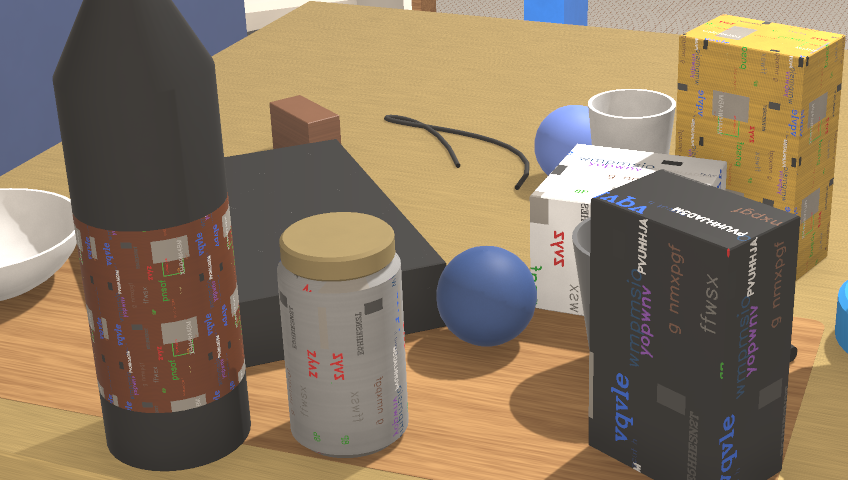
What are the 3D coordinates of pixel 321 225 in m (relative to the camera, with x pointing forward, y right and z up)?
(0.871, -0.059, 0.008)

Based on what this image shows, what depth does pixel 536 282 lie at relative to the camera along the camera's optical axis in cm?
104.2

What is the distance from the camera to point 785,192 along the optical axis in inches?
40.91

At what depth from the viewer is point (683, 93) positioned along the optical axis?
1064 mm

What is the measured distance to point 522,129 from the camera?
137.0 centimetres

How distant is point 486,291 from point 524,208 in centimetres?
25.5

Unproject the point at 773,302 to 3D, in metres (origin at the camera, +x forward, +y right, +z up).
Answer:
(0.799, 0.186, -0.033)

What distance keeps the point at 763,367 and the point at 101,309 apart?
368 millimetres

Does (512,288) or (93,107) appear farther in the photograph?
(512,288)

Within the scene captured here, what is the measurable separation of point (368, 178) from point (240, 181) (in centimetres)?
9.8

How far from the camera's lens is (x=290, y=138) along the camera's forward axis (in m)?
1.311

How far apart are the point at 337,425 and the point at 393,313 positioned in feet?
0.243

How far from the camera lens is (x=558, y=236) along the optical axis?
1020mm

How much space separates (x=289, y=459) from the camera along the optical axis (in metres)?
0.890

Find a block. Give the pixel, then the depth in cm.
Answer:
[302, 122], 128.3 cm

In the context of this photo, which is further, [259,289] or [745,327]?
[259,289]

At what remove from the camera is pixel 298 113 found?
1.298 metres

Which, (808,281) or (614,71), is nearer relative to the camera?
(808,281)

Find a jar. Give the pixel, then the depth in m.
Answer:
[343,334], 0.846 m
